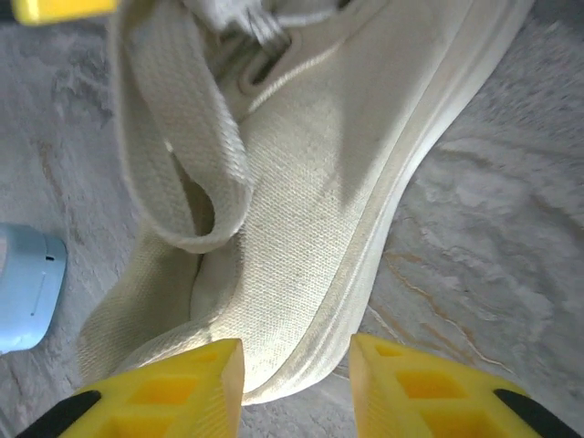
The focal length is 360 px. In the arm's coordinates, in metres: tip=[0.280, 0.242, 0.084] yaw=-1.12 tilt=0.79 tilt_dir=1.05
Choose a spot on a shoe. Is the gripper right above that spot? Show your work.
Shoe: pixel (276, 131)
Going straight down, the gripper lands at: (377, 327)
Gap right in the image: about 0.001 m
Gap up in the image: about 0.059 m
Image right, in the arm's axes = (cos(yaw), sin(yaw)) = (cos(-1.12), sin(-1.12)) = (0.436, -0.900)
Image up, in the arm's axes = (-sin(yaw), cos(yaw)) = (0.900, 0.436)
Move = gap right * image right + gap up * image up = 0.001 * (0.436, -0.900) + 0.059 * (0.900, 0.436) = (0.054, 0.025) m
Goal = tip + move = (0.280, 0.242) + (0.054, 0.025) = (0.334, 0.267) m
Length of the move = sqrt(0.054^2 + 0.025^2) = 0.060 m
Lined up (within 0.02 m)? 0.060 >= 0.02, so no
